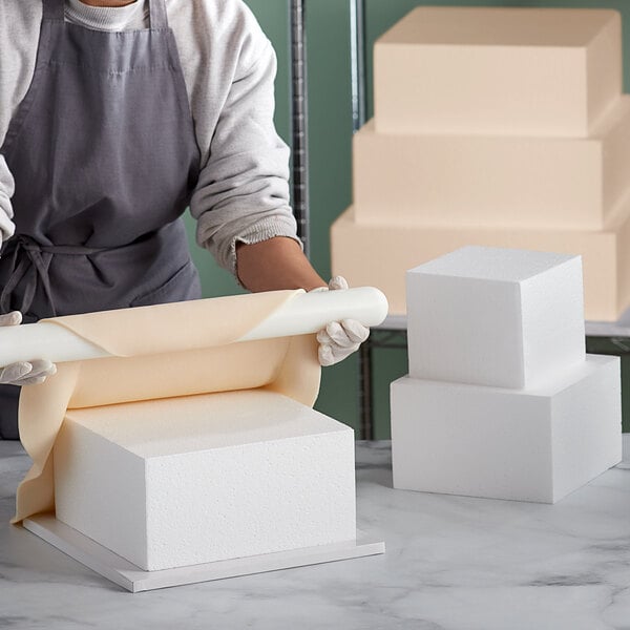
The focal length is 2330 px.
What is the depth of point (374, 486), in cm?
241.4
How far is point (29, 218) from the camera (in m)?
2.779
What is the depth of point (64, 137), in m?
2.730
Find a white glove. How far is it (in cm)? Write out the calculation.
Location: (339, 333)
Edge pixels: (337, 362), (343, 278)
Apparent size = √((343 − 337)² + (362 − 278)²) = 84 px
Real size ≈ 8.4 cm
Distance = focal length × real size ÷ apparent size = 2330 × 8.4 ÷ 84 = 233.0 cm
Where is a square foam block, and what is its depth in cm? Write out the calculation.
Location: (205, 477)
Edge pixels: (56, 477), (354, 479)
Apparent size = √((354 − 56)² + (479 − 477)²) = 298 px
Real size ≈ 27.7 cm
Distance = focal length × real size ÷ apparent size = 2330 × 27.7 ÷ 298 = 216.6 cm
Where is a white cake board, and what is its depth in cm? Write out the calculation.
Location: (193, 571)
Edge pixels: (23, 524), (382, 552)
Apparent size = √((382 − 23)² + (552 − 524)²) = 360 px
Real size ≈ 33.5 cm
Distance = focal length × real size ÷ apparent size = 2330 × 33.5 ÷ 360 = 216.8 cm
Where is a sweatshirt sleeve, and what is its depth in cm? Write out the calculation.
Location: (245, 169)
Edge pixels: (232, 272), (266, 39)
Apparent size = √((266 − 232)² + (272 − 39)²) = 235 px
Real size ≈ 28.3 cm
Distance = focal length × real size ÷ apparent size = 2330 × 28.3 ÷ 235 = 280.6 cm
